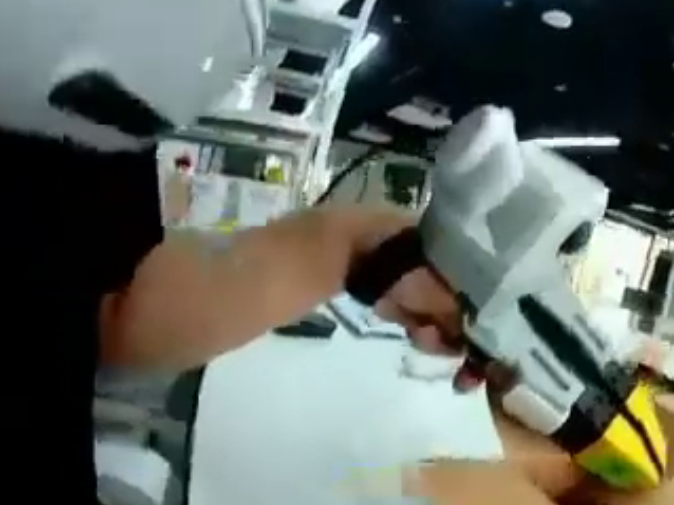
camera depth of point (624, 72) (centimeters) = 294.4
camera range gap point (622, 11) over point (250, 233) (centimeters) = 193.5
camera range to point (637, 438) (centimeters) = 17.5
point (389, 408) range from camera (centimeters) = 41.5
depth at point (404, 455) (centimeters) = 33.0
